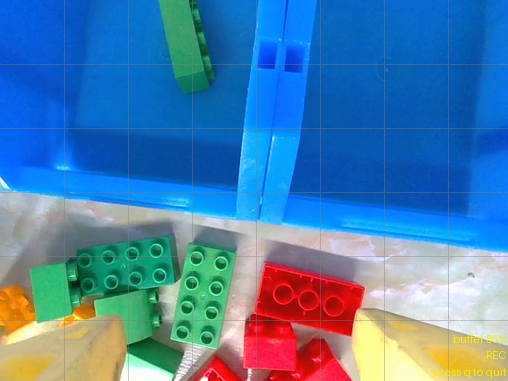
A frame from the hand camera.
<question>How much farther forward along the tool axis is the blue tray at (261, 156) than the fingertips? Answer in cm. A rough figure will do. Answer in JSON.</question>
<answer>{"answer_cm": 7}</answer>
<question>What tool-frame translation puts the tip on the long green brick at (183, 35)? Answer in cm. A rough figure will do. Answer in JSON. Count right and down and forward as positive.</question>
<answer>{"right_cm": -3, "down_cm": -7, "forward_cm": 17}</answer>
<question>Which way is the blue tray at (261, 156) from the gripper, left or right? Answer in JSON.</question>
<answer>{"answer": "right"}</answer>
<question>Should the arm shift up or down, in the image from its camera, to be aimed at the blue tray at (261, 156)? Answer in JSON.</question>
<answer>{"answer": "up"}</answer>
